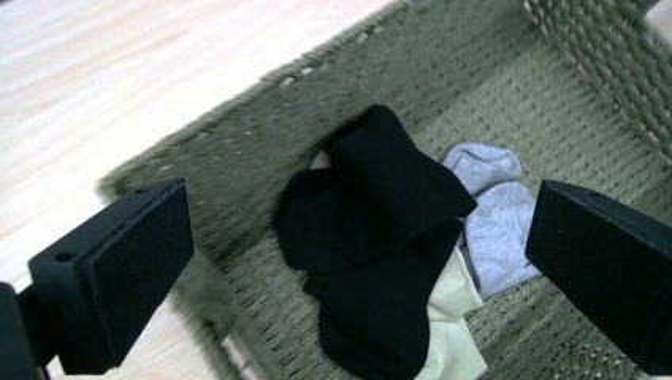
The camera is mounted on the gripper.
> Does this frame include the black socks?
yep
> Give me the range from the camera to the spot at <84, 205>. Answer in millimetres.
271
> What is the distance between the spot at <187, 303> and the grey sock at <490, 214>, measured point to point? Answer in millimetres.
209
